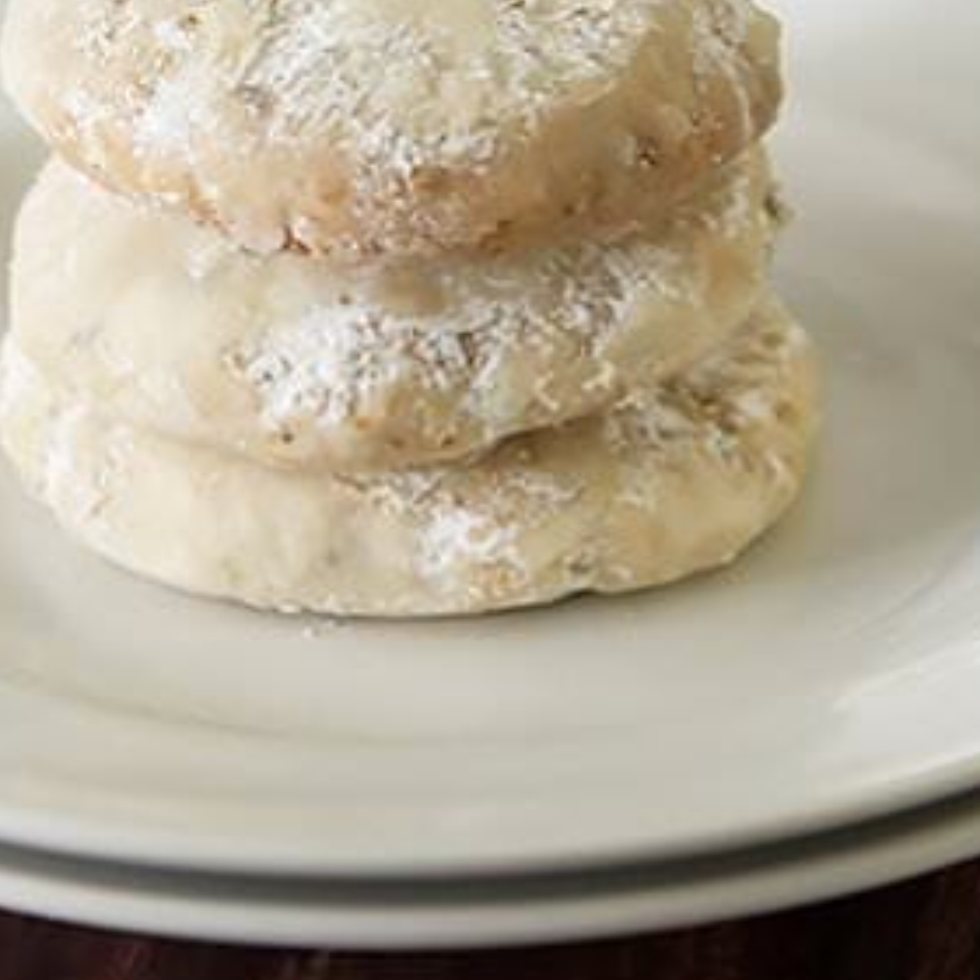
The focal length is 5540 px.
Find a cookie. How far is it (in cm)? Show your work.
Location: (442, 516)
Endpoints: (57, 516), (806, 467)
Span in the image = sqrt((806 - 57)^2 + (516 - 467)^2) = 751 px
Real span: about 5.7 cm
Distance = focal length * real span / span in the image = 5540 * 5.7 / 751 = 42.0 cm
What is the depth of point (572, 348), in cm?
41.1
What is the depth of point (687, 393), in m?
0.429
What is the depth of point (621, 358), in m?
0.413
